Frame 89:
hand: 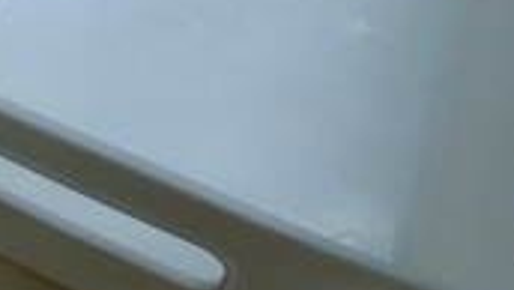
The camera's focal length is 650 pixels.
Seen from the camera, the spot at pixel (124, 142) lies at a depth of 22.4 centimeters.
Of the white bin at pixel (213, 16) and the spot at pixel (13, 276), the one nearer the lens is the spot at pixel (13, 276).
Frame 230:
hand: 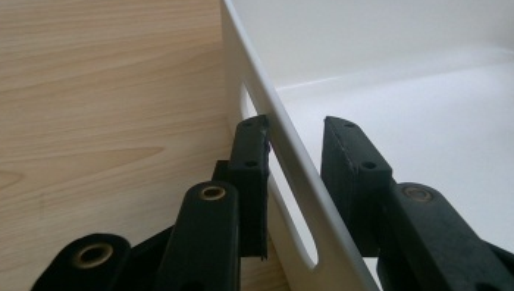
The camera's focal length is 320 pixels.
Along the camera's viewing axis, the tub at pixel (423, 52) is 24.3 centimeters out.
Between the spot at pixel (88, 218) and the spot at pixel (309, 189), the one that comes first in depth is the spot at pixel (309, 189).
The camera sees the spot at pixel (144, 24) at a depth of 24.9 centimeters.
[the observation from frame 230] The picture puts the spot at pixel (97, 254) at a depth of 6.2 centimeters.
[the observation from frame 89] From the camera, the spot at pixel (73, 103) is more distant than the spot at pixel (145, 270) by 7.9 centimeters.
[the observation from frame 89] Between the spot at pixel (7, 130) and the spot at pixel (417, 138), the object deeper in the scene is the spot at pixel (417, 138).
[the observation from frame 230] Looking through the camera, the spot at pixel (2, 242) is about 15.3 centimeters away.
